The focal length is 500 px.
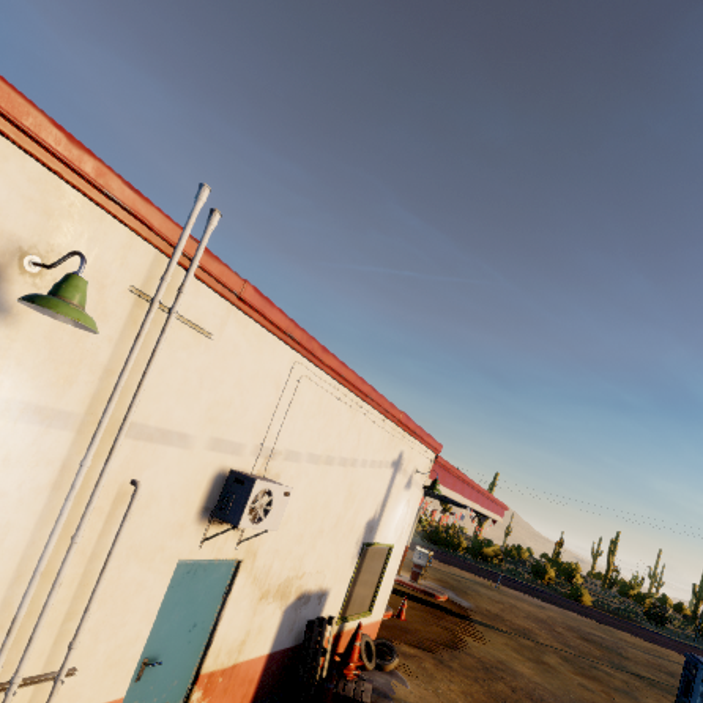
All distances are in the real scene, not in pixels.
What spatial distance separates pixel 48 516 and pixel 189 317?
1990 millimetres

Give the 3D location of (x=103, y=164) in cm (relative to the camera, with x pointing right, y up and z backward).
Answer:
(-171, 126, -376)

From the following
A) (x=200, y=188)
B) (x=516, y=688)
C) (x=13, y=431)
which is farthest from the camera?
(x=516, y=688)

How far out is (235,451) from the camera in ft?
18.4

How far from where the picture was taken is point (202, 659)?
579 centimetres

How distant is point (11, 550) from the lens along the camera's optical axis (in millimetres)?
3655

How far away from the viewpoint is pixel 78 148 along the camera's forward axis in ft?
11.8

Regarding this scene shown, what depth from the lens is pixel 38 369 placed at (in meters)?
3.65

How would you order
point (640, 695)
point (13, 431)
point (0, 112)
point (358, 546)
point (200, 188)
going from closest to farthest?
1. point (0, 112)
2. point (13, 431)
3. point (200, 188)
4. point (358, 546)
5. point (640, 695)

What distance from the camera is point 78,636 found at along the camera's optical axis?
408 cm

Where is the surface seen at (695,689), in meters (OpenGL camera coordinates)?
(5.08, -4.99, -6.66)

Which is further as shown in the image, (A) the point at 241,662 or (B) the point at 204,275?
(A) the point at 241,662

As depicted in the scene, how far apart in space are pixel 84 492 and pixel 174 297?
1788mm

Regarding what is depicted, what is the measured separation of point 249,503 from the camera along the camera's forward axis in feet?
17.3

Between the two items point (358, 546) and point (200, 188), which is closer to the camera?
point (200, 188)

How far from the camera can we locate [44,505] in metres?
3.82

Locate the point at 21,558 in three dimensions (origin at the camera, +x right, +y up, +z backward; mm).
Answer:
(-2461, -1570, -3722)

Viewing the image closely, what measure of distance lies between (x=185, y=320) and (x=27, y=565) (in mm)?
2304

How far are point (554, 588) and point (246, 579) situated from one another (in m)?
39.7

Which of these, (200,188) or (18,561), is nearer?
(18,561)

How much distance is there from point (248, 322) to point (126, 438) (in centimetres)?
171

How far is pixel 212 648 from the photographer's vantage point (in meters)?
5.83

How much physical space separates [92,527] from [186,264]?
93.4 inches
